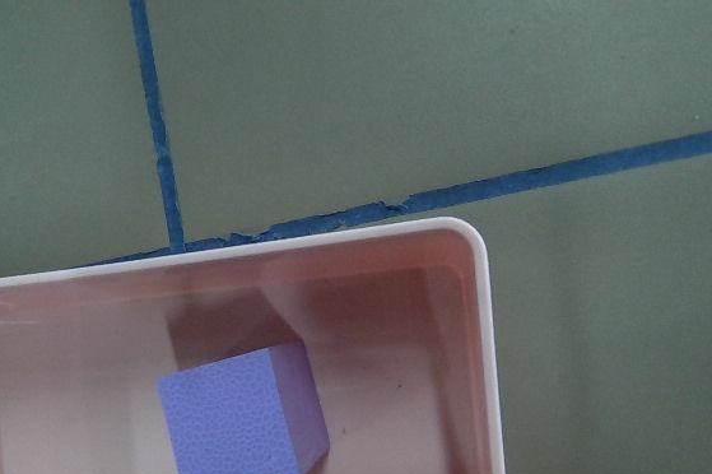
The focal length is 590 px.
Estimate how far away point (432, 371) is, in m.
0.309
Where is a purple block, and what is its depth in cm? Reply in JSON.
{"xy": [243, 414], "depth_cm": 27.5}
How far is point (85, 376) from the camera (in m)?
0.368
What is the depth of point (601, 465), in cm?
28.9
